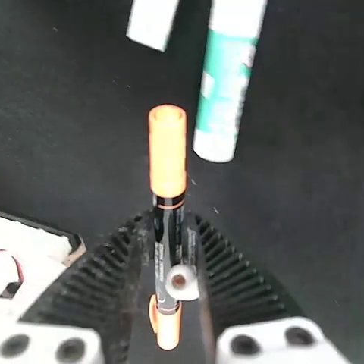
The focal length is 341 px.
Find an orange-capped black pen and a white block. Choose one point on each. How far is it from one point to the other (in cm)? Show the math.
Orange-capped black pen: pixel (167, 151), depth ≈ 11.3 cm
White block: pixel (151, 18), depth ≈ 14.9 cm
Offset across the image ≈ 6.2 cm
Depth offset = 14.9 − 11.3 = 3.6 cm
Distance = √(offset across the image² + depth offset²) = √(6.2² + 3.6²) = 7.2 cm
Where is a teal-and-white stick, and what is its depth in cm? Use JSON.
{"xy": [225, 84], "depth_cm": 16.2}
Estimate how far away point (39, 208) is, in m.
0.21
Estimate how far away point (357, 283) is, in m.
0.23
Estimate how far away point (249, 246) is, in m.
0.22
